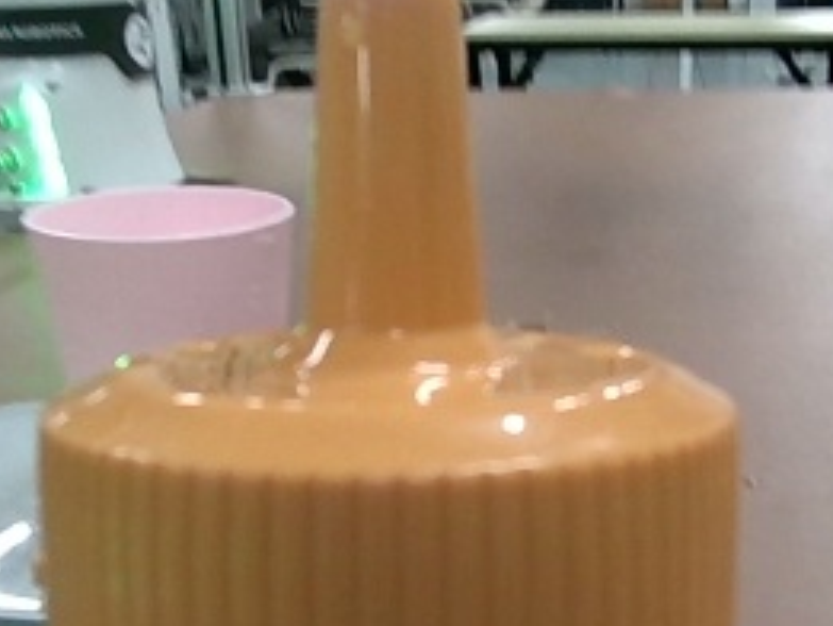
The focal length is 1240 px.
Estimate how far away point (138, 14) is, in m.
0.90
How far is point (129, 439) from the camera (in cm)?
6.9
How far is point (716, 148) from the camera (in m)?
1.13
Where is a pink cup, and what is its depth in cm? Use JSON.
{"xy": [164, 266], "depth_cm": 33.1}
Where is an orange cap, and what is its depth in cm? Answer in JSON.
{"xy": [390, 531], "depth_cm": 6.6}
